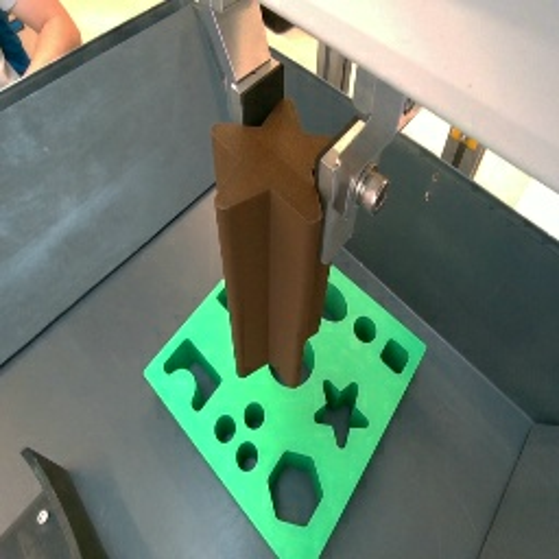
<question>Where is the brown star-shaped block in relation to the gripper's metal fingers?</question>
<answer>The brown block is held between the gripper's metal fingers.</answer>
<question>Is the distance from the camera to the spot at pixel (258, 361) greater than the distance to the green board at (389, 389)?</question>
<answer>no</answer>
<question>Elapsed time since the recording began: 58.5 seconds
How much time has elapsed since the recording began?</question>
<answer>58.5 seconds have elapsed since the recording began.</answer>
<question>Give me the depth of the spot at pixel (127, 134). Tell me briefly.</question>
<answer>51.4 cm, roughly.</answer>
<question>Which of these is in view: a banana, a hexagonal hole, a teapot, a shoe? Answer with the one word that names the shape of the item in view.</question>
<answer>Hexagon</answer>
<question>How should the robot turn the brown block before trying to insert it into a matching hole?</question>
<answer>Line its points up with the hole.</answer>
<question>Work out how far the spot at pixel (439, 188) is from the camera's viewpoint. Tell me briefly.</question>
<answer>37.8 cm or so.</answer>
